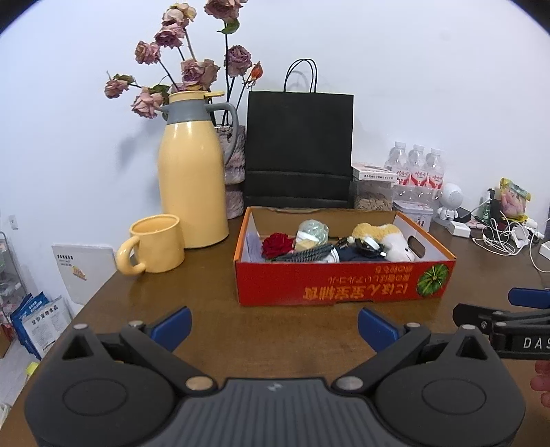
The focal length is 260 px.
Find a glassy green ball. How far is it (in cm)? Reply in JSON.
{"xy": [312, 231], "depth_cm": 44.3}
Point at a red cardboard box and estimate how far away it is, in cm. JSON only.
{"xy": [344, 287], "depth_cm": 32.9}
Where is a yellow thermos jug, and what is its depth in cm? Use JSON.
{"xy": [191, 172], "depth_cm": 44.1}
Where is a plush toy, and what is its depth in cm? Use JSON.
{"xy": [388, 241], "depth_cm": 41.6}
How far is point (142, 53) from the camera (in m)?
0.397
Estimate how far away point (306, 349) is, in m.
0.273
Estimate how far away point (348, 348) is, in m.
0.272
